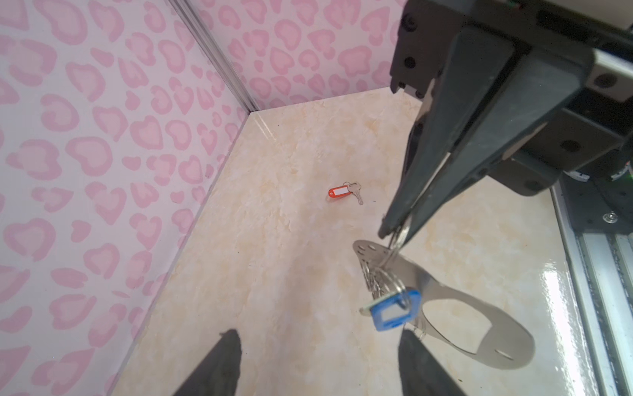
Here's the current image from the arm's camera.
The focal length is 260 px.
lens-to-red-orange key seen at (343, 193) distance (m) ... 0.507
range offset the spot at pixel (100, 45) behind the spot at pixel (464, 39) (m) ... 0.400
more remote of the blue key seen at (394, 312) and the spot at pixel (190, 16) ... spot at pixel (190, 16)
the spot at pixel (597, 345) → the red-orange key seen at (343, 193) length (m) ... 0.377
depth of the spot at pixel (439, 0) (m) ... 0.104
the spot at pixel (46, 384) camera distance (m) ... 0.429
